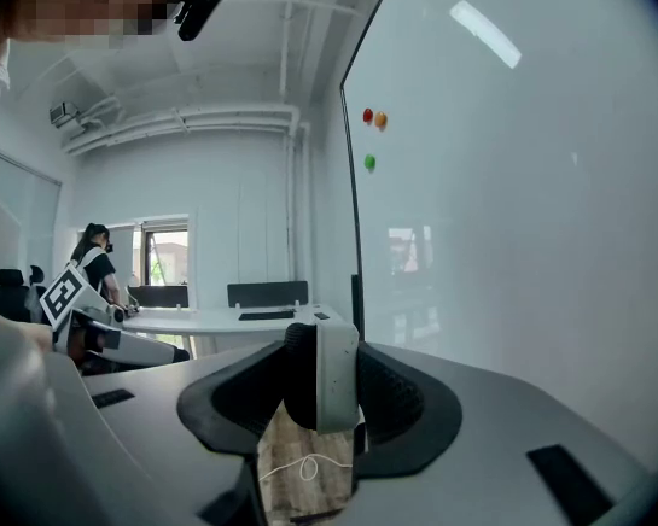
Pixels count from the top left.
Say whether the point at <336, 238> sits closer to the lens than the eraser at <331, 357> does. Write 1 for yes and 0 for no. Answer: 0
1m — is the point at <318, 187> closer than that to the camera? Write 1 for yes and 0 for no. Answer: 0
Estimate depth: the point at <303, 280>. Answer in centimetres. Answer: approximately 195.5cm
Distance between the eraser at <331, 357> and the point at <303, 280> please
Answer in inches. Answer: approximately 74.4in
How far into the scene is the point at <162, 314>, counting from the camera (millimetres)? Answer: approximately 1338mm
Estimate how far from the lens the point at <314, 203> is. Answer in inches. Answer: approximately 78.7in
